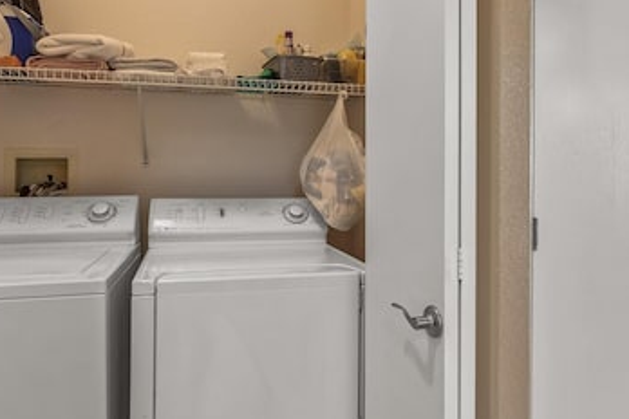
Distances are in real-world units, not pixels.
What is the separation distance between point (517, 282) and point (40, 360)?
1268 millimetres

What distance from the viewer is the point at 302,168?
7.33ft

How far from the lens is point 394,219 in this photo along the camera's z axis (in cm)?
135

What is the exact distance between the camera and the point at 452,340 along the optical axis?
1.11 m

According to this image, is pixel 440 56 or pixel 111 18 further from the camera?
pixel 111 18

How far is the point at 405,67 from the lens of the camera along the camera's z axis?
1254 mm

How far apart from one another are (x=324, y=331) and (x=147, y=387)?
1.74 ft

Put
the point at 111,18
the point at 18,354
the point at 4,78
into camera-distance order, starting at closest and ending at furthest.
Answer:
1. the point at 18,354
2. the point at 4,78
3. the point at 111,18

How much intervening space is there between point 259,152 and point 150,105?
19.6 inches

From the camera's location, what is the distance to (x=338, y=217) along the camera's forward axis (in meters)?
2.13

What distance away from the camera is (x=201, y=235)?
6.83ft

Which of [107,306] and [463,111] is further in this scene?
[107,306]

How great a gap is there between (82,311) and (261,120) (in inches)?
46.9

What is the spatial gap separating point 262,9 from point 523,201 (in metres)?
1.57

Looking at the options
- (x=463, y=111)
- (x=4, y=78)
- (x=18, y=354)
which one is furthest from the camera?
(x=4, y=78)

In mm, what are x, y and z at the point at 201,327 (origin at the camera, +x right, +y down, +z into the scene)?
(-326, 337, 1662)

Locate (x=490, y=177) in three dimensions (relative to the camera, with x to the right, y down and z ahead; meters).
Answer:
(0.43, -0.08, 1.35)

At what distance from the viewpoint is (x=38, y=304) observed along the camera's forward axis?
5.07 ft

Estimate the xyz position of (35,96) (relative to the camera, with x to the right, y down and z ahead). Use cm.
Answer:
(-111, -46, 223)

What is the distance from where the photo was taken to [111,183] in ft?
7.64

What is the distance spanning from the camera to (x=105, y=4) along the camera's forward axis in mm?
2272

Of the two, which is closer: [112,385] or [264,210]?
[112,385]

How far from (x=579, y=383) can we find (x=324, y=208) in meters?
1.01
